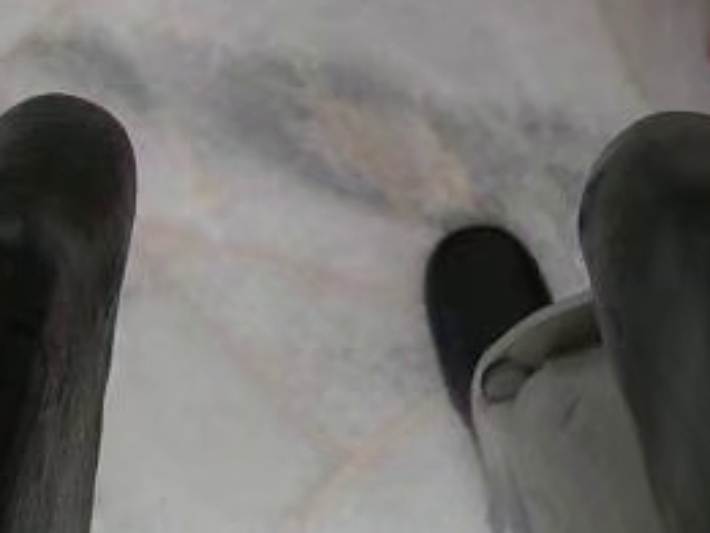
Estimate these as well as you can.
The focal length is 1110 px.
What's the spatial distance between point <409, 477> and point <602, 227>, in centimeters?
57.4 centimeters
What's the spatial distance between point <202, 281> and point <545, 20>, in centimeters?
25.2 centimeters
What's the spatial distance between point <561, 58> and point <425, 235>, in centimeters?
12.9 centimeters
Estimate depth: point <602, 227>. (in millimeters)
100 millimeters
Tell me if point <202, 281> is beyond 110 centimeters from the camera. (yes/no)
no
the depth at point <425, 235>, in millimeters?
649 millimeters
